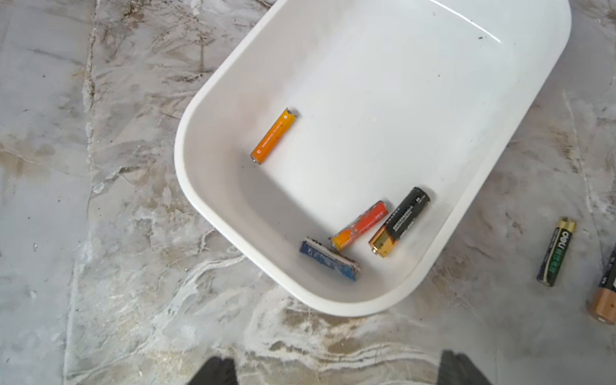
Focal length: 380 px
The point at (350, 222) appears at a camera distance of 267mm.
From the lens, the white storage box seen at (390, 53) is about 293mm away.
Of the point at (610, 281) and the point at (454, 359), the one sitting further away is the point at (610, 281).
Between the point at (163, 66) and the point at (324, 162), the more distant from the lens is the point at (163, 66).
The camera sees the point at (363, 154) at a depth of 277mm.
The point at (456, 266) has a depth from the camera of 254mm.
